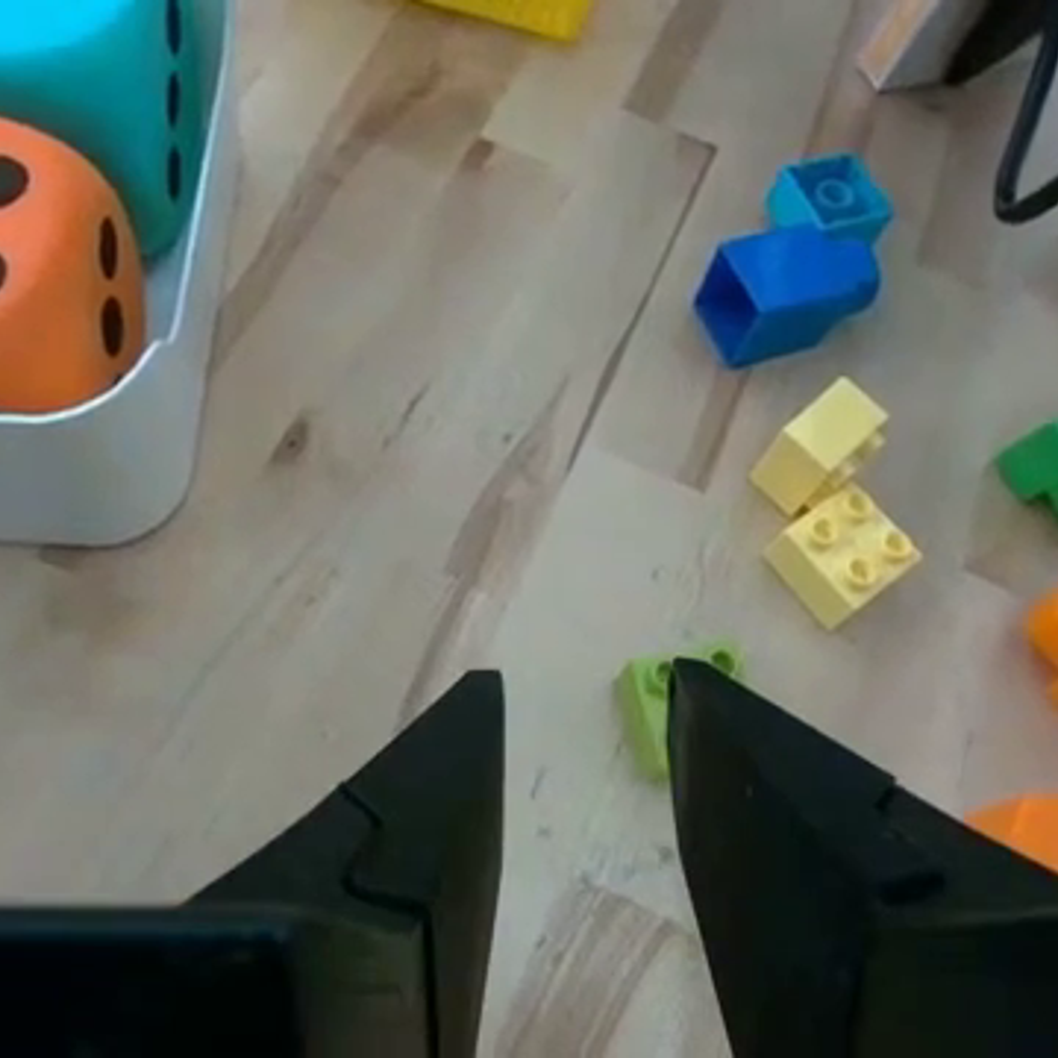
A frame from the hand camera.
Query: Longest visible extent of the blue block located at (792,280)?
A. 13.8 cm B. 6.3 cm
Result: B
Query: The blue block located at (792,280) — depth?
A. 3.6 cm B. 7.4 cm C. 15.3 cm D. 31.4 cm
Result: D
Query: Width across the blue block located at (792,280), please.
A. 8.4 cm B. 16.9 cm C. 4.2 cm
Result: C
